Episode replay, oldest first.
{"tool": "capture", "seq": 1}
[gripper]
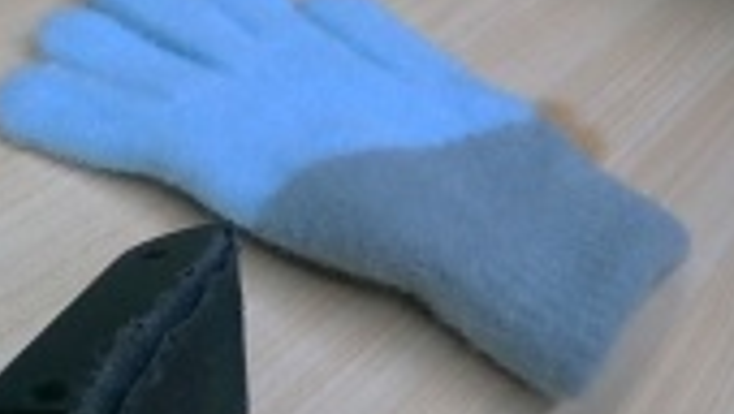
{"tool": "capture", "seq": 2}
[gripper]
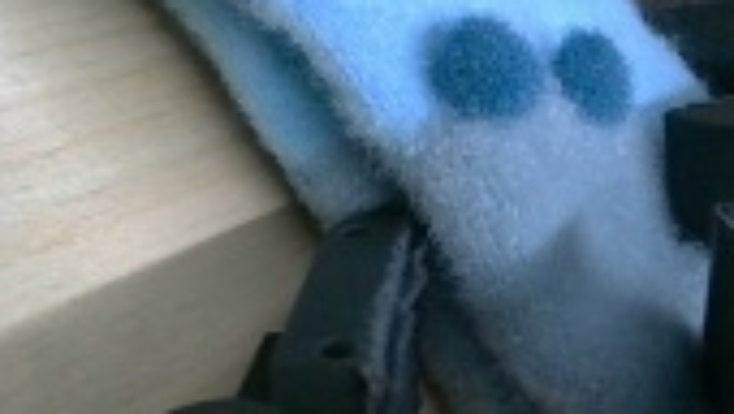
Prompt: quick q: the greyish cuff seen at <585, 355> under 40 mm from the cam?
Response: No

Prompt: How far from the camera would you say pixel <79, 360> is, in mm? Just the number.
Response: 89

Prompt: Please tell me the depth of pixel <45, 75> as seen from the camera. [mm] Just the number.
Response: 97

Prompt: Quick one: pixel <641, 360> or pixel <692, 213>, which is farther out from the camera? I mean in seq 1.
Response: pixel <692, 213>

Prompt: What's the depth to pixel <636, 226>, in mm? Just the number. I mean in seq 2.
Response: 114

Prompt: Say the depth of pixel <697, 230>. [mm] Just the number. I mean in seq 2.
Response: 119

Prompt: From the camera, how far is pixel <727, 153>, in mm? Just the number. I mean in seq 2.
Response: 111

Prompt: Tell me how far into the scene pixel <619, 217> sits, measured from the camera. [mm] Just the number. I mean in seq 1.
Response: 178

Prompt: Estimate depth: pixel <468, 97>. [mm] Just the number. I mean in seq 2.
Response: 104

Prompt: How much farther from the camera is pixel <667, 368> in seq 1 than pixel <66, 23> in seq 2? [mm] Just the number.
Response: 75

